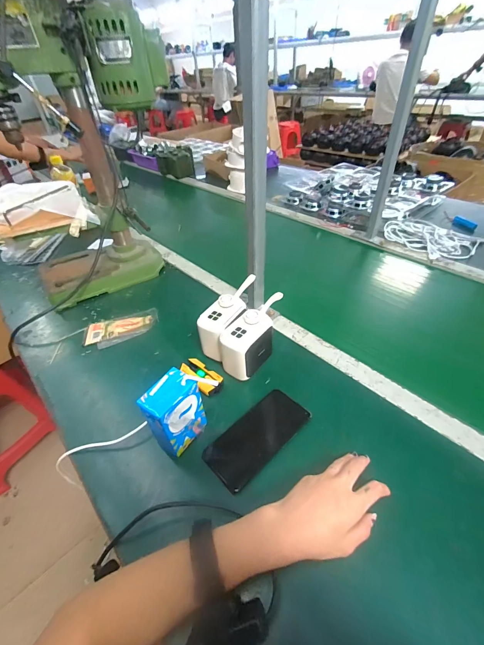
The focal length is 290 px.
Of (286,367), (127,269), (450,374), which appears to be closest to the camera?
(286,367)

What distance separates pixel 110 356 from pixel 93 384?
2.47 inches

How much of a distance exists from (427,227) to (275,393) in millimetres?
722

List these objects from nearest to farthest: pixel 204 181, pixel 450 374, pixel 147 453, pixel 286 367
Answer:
pixel 147 453, pixel 286 367, pixel 450 374, pixel 204 181

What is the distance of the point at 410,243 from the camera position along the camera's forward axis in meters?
0.80

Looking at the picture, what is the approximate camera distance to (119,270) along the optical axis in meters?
0.73

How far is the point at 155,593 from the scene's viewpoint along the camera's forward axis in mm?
277

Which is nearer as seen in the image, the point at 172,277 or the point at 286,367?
the point at 286,367

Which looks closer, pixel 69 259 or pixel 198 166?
pixel 69 259

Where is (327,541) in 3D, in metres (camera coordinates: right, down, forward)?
(0.084, 0.216, 0.281)

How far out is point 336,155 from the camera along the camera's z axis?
7.974 feet

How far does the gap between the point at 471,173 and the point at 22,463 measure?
2.43 meters

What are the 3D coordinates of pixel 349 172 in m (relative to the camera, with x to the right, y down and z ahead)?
(0.431, -0.599, 1.190)

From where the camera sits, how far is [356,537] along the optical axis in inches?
11.70

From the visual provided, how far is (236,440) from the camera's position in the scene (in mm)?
415

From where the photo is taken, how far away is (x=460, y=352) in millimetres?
879

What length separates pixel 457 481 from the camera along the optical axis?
352mm

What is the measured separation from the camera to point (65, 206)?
1.945 feet

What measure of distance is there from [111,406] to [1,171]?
65.56 inches

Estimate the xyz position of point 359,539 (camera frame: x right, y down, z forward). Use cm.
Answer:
(12.4, 22.8, 30.0)

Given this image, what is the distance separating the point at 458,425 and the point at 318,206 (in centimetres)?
82.5

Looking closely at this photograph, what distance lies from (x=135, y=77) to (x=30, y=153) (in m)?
0.99

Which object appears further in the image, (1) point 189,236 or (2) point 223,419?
(1) point 189,236
